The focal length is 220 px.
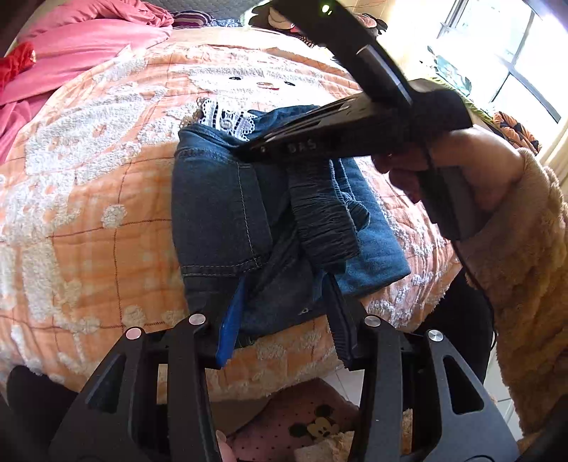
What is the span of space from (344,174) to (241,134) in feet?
0.349

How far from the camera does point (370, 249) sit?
0.181 metres

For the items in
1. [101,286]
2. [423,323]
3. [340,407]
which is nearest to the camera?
[101,286]

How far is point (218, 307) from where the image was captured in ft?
0.288

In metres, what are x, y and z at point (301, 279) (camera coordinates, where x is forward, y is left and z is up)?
(0.142, -0.012, -0.035)

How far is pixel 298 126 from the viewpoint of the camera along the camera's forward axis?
0.119m

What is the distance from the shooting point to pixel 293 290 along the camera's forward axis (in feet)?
0.458

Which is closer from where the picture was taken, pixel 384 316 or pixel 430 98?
pixel 430 98

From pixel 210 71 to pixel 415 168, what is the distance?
43.1 cm

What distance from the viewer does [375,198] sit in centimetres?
21.9

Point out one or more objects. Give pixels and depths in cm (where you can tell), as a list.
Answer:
- fuzzy beige sleeve (525,248)
- gathered waistband (323,220): 13.4 cm
- window (514,64)

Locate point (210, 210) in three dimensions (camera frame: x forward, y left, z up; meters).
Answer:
(0.137, 0.047, 0.011)

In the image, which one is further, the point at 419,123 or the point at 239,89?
the point at 239,89

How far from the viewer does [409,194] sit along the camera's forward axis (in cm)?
14.1

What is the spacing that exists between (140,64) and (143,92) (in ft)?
0.735

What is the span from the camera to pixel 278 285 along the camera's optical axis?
0.451 feet

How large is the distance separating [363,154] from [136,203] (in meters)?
0.172

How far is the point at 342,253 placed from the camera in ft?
0.429
